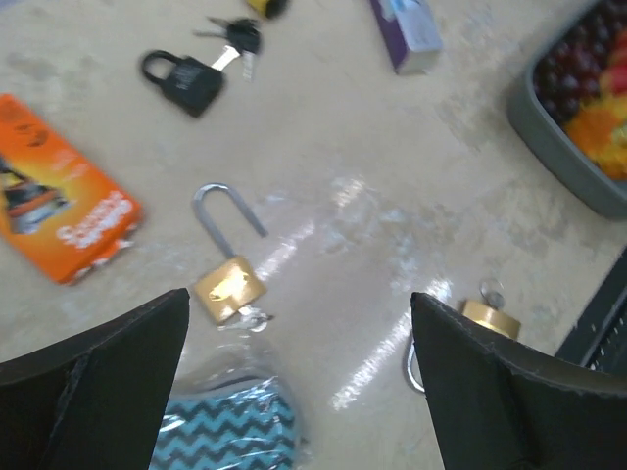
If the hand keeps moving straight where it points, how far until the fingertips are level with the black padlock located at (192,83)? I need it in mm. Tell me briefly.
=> Roughly 306 mm ahead of the tips.
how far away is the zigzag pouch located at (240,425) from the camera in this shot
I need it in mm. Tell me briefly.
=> It's 301 mm away.
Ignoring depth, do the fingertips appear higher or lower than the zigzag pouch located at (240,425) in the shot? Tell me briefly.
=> The fingertips are higher in the shot.
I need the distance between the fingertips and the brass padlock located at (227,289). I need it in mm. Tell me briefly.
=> Approximately 235 mm.
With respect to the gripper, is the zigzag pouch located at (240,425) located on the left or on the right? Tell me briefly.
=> left
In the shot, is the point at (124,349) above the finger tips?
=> No.
